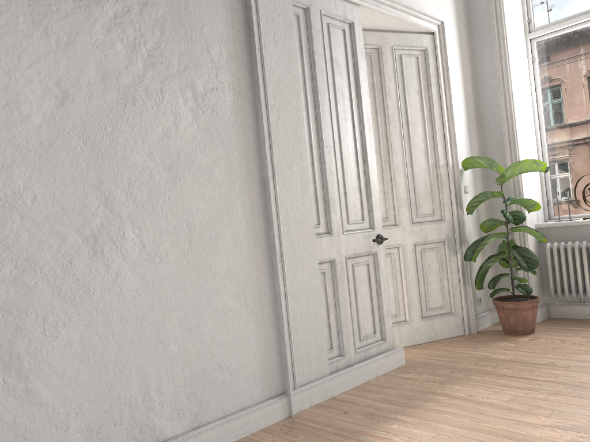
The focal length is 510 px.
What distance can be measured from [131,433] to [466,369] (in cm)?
236

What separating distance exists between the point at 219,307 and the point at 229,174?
2.50ft

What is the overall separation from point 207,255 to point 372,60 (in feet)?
8.61

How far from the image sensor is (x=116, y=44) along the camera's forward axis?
8.31 ft

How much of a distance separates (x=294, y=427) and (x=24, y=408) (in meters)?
1.43

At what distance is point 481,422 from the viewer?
2.73 m

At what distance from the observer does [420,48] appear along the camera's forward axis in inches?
184

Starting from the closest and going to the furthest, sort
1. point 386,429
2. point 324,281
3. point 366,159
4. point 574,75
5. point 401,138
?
point 386,429 → point 324,281 → point 366,159 → point 401,138 → point 574,75

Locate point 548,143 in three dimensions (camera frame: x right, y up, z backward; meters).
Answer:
(2.60, 0.84, -5.24)

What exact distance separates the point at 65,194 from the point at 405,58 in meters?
3.40

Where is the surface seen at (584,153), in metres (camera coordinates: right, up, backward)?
(2.84, 0.71, -5.01)

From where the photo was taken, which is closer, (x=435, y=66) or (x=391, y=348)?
(x=391, y=348)

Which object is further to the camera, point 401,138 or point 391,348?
point 401,138

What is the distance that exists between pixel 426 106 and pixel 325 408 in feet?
9.49

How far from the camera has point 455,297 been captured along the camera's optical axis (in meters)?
4.69

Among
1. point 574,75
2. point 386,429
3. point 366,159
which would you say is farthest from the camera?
point 574,75

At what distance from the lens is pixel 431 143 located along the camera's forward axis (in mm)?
4701

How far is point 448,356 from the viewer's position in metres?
4.06

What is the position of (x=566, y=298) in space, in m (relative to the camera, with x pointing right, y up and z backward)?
(2.65, -0.71, -5.00)

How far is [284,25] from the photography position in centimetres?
336

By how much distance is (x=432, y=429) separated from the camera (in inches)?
106

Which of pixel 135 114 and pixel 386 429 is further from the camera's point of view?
pixel 386 429

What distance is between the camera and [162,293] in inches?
102
